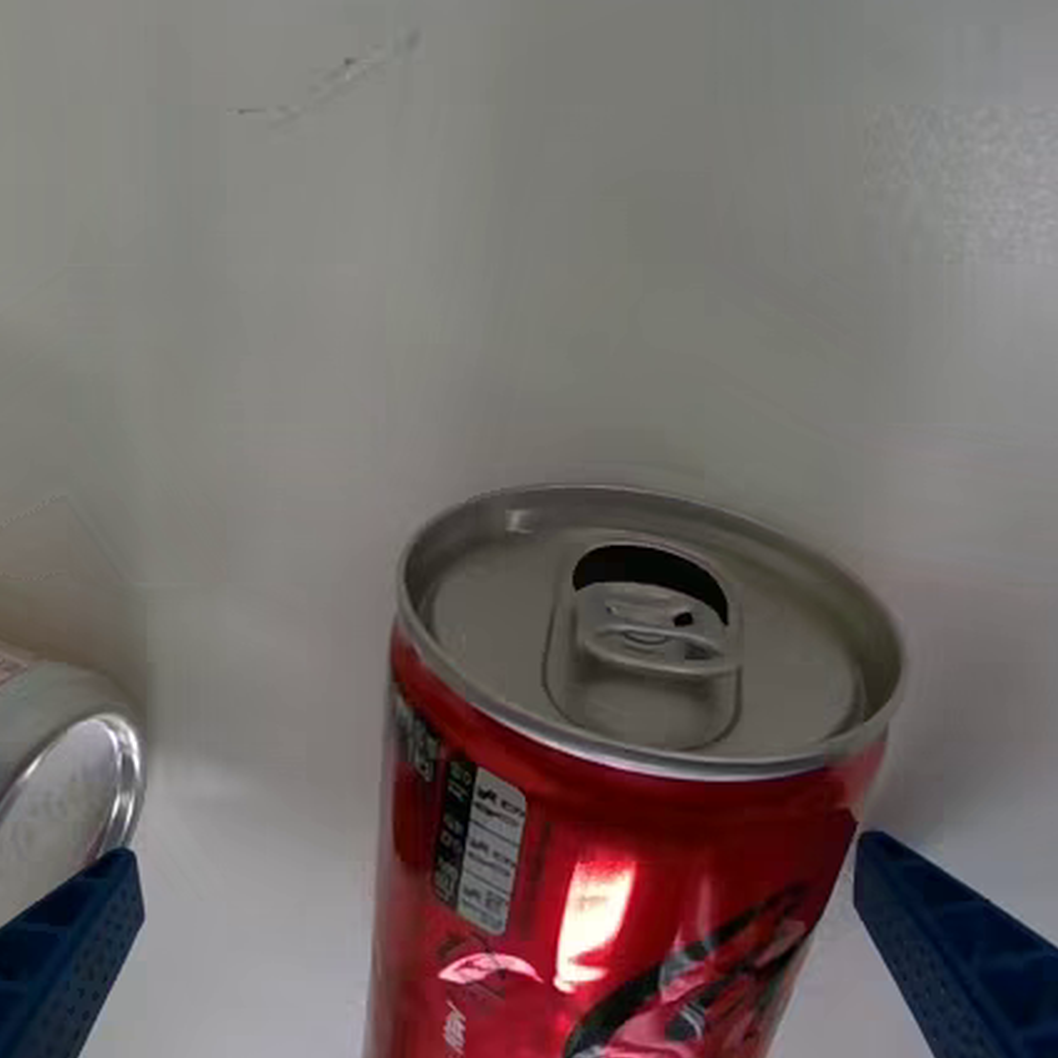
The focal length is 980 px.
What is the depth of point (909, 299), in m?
0.107
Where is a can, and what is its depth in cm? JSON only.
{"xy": [616, 807], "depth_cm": 8.4}
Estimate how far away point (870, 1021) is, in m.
0.158
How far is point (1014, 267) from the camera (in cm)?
10.3
